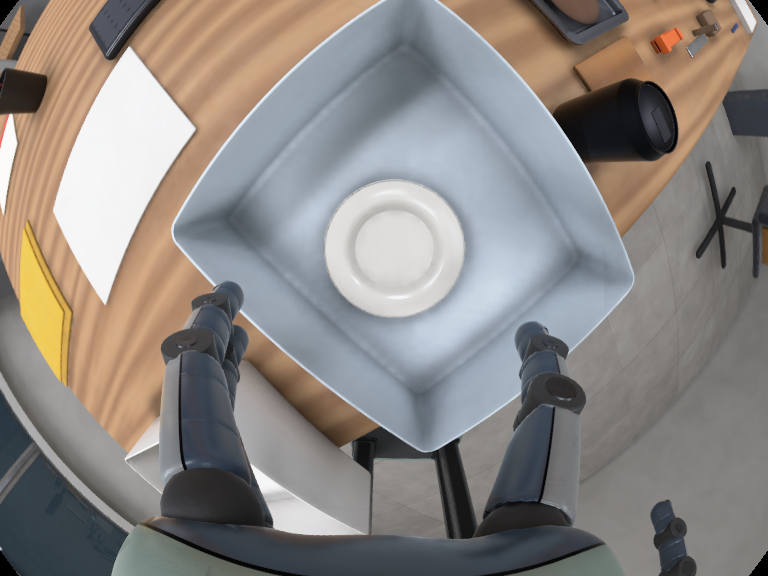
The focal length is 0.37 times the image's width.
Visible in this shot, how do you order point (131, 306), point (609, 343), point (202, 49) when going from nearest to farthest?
point (202, 49) → point (131, 306) → point (609, 343)

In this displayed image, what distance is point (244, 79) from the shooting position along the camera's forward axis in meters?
0.194

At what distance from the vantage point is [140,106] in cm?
18.6

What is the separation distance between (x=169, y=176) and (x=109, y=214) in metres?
0.124

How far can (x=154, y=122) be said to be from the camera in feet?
0.643

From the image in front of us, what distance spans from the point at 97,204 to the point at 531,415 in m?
0.475

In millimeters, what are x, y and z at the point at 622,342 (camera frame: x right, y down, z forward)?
(1399, 320, 1204)

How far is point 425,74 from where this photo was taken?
195 mm

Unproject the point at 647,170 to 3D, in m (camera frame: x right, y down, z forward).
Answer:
(0.323, -0.144, 0.213)

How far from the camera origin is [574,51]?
17.4cm

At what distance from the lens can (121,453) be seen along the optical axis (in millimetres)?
1235

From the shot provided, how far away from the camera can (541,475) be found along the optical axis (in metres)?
0.044

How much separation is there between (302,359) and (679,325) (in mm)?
2398

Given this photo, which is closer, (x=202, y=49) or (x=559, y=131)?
(x=559, y=131)

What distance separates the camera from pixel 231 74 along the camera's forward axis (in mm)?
190

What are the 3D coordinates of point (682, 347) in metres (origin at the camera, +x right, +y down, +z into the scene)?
(2.334, 0.465, 1.254)

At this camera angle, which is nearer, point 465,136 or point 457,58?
point 457,58

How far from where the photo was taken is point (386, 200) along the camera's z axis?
0.721ft

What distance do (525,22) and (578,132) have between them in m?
0.148

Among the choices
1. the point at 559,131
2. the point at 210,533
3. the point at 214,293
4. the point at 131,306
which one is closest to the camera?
the point at 210,533

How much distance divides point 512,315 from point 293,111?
27.3 centimetres

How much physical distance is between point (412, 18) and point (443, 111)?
88 millimetres

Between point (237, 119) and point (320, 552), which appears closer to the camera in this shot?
point (320, 552)
